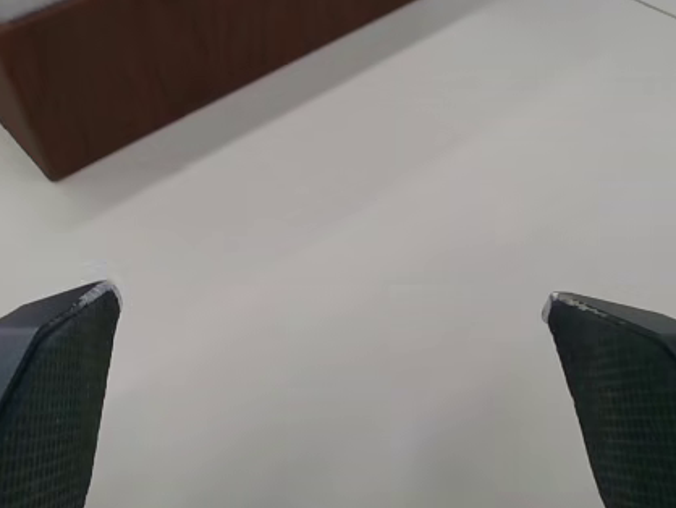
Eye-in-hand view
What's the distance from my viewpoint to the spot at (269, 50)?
About 21.5 cm
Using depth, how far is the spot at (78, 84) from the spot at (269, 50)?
About 6.9 cm
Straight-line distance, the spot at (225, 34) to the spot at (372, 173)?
About 6.6 cm
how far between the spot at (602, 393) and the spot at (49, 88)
About 15.3 cm
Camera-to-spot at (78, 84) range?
About 17.2 cm
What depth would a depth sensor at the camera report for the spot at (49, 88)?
About 16.6 cm
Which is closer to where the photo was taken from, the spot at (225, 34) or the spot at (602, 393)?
The spot at (602, 393)
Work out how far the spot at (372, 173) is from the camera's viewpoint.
About 18.9 cm
